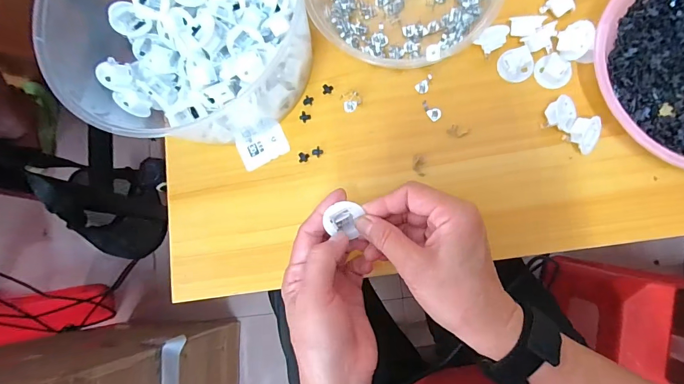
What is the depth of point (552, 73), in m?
0.34
